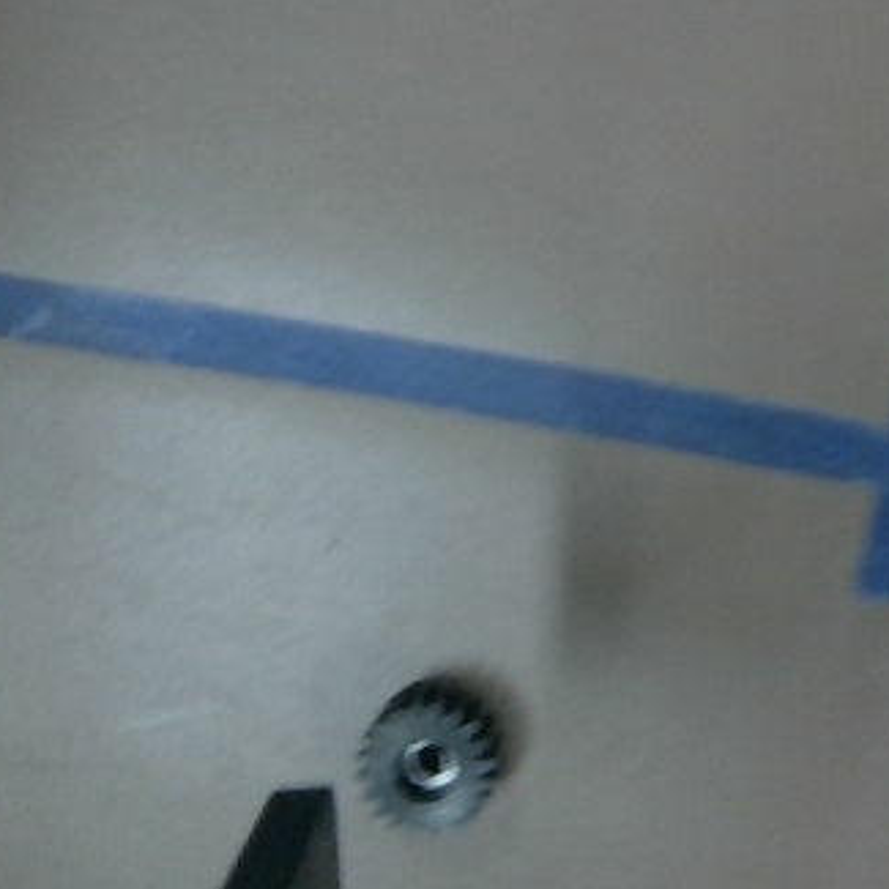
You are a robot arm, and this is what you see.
The gripper must shift which way to line up with the gear at pixel [428, 759], left or right?

left

What is the projected distance from the fingertips to the gear at pixel [428, 759] along the approach direction? [m]

0.04

